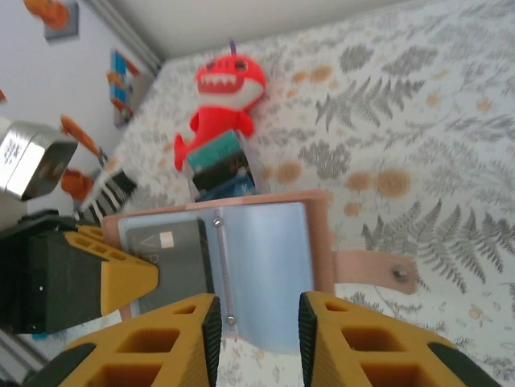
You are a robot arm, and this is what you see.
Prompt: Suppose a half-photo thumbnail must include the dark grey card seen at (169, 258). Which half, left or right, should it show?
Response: left

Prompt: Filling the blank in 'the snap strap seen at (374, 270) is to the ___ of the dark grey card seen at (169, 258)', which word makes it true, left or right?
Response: right

